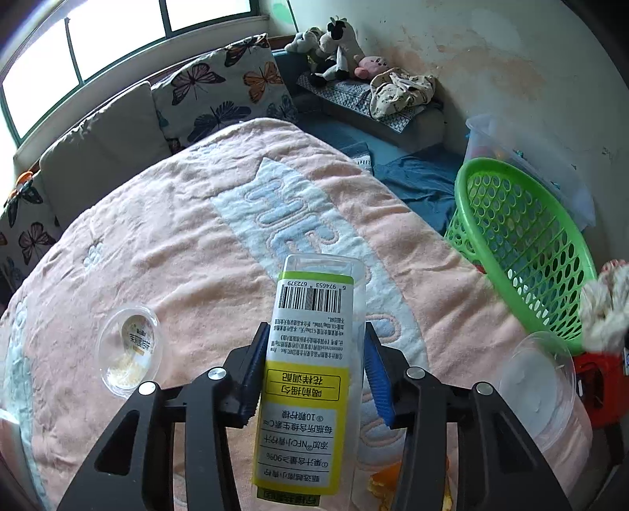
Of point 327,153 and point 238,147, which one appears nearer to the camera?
point 327,153

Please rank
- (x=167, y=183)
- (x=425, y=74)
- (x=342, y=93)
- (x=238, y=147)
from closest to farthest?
1. (x=167, y=183)
2. (x=238, y=147)
3. (x=425, y=74)
4. (x=342, y=93)

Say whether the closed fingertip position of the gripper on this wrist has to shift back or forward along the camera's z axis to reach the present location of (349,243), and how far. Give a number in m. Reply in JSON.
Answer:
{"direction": "forward", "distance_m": 0.063}

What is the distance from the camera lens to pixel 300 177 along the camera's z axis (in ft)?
0.800

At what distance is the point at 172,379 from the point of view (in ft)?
0.450

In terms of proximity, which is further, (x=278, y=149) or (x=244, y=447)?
(x=278, y=149)

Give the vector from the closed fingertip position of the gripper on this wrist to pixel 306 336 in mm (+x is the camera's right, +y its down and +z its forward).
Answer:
(-3, -6, -31)

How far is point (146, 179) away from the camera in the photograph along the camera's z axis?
0.278 meters

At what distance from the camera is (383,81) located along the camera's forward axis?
0.711 meters

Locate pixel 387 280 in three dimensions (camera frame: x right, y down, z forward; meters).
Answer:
(0.054, 0.009, 0.172)

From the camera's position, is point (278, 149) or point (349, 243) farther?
point (278, 149)

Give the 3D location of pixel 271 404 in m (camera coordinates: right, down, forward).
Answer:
(-0.017, 0.055, 0.085)

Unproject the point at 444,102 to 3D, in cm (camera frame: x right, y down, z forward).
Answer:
(52.5, -66.0, 69.4)

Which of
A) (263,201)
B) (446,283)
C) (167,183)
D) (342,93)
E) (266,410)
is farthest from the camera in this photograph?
(342,93)

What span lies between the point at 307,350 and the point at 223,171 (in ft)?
0.819

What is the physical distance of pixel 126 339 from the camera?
0.137 meters

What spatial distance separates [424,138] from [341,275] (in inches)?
35.01

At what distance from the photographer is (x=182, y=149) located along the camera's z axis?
76.0cm

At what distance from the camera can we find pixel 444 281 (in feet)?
0.539

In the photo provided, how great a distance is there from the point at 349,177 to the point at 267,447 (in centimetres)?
23.4

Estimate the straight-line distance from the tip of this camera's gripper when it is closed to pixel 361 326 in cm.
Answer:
3.4

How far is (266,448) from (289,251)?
0.477 feet

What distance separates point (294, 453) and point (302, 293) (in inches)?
2.77

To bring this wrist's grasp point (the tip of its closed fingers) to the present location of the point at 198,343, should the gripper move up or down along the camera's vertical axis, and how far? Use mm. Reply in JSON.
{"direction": "down", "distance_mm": 20}

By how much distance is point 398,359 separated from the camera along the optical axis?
8.8cm

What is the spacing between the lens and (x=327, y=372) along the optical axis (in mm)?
92

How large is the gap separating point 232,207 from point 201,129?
0.782 meters
